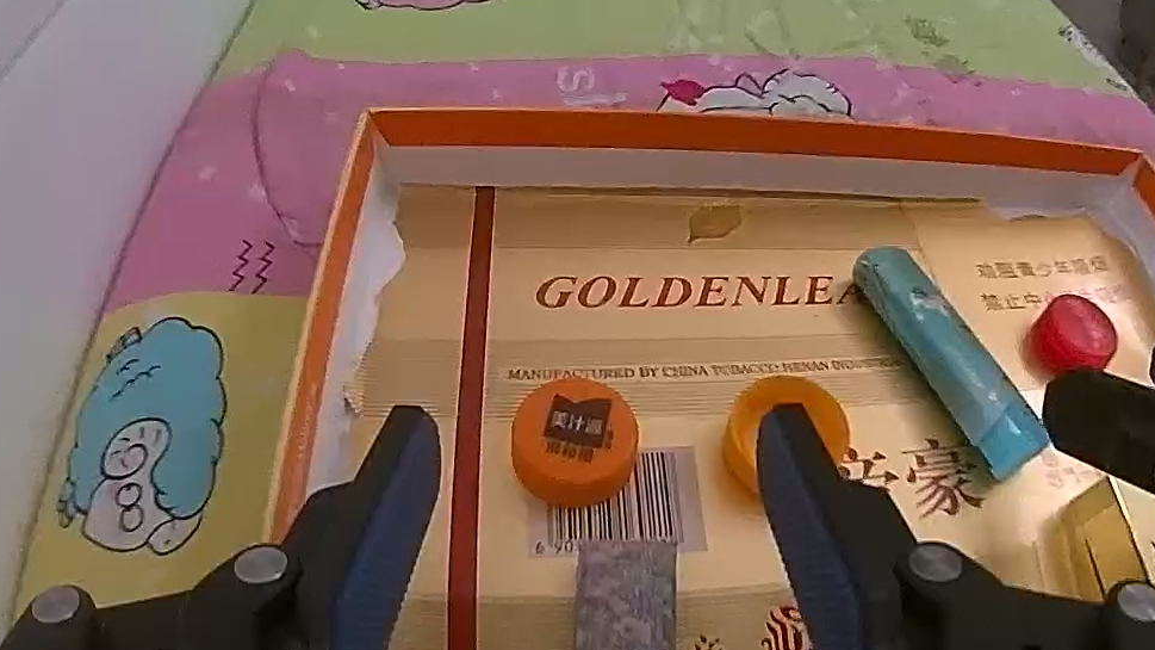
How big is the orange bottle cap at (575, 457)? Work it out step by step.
Physical span ≈ 3.1 cm
Endpoints: (575, 377), (575, 506)
Apparent span = 506 − 377 = 129 px
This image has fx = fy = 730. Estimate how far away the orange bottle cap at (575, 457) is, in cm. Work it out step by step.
Distance from the camera = focal length × physical span / apparent span = 730 × 3.1 / 129 = 17.5 cm
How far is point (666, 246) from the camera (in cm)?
22.6
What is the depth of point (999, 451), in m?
0.168
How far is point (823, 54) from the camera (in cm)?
32.2
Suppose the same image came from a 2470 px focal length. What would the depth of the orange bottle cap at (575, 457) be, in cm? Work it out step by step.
Distance from the camera = focal length × physical span / apparent span = 2470 × 3.1 / 129 = 59.4 cm
